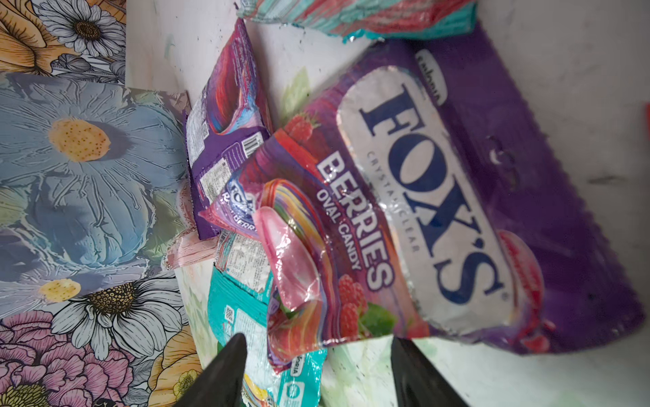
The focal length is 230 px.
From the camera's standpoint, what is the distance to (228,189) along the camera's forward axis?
0.126m

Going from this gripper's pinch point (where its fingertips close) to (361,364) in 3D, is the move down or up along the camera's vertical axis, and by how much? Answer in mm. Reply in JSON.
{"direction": "down", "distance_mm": 47}

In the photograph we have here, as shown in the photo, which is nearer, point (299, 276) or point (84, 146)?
point (299, 276)

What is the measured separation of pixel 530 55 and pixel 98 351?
776 millimetres

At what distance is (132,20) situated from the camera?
402mm

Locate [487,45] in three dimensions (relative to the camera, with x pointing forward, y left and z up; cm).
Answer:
(7.6, -5.6, 5.3)

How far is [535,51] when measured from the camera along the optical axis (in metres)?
0.073

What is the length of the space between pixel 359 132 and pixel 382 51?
36 mm

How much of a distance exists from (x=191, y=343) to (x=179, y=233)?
20.31 inches

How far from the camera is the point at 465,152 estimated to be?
8.3cm

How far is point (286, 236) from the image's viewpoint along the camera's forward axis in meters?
0.104

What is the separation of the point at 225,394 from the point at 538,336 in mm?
102

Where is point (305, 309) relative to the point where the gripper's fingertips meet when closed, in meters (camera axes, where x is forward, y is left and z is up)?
(0.014, 0.005, 0.009)

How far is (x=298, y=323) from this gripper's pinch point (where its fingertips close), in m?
0.016

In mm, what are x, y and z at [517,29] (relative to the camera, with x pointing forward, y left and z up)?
(75, -65, 57)

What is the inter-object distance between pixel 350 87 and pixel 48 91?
24.9 cm

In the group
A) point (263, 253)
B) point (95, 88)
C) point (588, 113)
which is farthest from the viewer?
point (95, 88)

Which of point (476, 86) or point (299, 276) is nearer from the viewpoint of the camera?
point (476, 86)

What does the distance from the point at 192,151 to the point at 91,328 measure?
55.2 centimetres

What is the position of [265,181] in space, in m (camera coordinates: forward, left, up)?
(0.110, 0.025, 0.015)

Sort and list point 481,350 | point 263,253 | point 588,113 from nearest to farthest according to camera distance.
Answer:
point 588,113 < point 481,350 < point 263,253

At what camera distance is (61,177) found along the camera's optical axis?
172 millimetres

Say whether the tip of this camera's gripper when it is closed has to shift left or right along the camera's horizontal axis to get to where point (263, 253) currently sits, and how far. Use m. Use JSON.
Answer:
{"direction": "left", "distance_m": 0.043}

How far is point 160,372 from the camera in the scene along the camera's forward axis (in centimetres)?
56.0

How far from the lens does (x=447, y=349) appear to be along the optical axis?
4.47 inches

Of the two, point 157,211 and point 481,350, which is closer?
point 481,350

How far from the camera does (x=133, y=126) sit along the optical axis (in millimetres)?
215
